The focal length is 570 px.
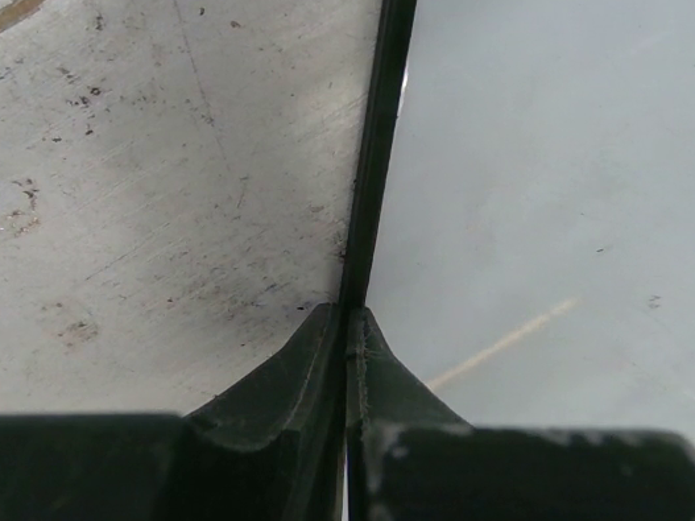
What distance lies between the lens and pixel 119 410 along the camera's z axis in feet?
0.505

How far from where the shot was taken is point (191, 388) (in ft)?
0.511

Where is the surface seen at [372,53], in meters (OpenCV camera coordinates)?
(0.005, -0.043, 0.119)

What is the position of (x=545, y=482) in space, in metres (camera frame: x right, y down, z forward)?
(0.011, 0.012, 0.031)

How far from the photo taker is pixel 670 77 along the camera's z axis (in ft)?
0.448

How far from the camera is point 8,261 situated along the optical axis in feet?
0.408

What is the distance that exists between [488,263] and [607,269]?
0.041m

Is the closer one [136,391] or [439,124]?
[439,124]

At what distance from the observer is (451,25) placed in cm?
11.8

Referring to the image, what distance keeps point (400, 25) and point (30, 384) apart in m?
0.122

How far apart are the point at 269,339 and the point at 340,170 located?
5.1 cm

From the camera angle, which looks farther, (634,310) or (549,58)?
(634,310)

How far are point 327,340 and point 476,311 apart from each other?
64 millimetres

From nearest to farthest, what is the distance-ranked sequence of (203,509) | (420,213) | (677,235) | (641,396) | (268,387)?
1. (203,509)
2. (268,387)
3. (420,213)
4. (677,235)
5. (641,396)

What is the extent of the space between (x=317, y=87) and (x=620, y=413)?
16.8 cm

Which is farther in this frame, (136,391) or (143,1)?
(136,391)

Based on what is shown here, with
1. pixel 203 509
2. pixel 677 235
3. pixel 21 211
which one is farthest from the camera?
pixel 677 235

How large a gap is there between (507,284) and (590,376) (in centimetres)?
5.9

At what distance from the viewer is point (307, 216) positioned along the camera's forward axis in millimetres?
136

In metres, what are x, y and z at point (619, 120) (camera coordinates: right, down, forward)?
(0.068, -0.035, 0.140)

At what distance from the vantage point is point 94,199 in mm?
122

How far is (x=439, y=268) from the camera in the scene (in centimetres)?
15.2

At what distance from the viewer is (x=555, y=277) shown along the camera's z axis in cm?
16.4
